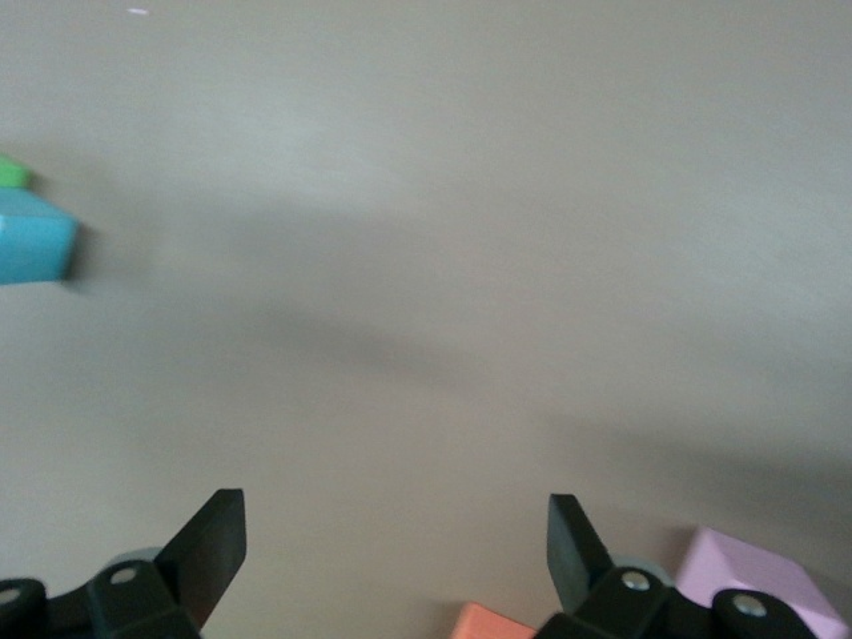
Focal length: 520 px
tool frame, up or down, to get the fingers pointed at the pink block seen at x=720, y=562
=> The gripper should go down.
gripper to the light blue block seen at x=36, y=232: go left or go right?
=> Left, I think.
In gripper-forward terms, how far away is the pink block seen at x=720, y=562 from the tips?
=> That'd be 14.9 centimeters.
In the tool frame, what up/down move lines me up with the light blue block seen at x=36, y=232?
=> You'd move 11.4 centimeters up.
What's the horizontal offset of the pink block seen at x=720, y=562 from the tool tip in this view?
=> Just about 19.2 centimeters right.
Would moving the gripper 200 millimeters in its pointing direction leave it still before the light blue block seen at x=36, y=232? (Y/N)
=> Y
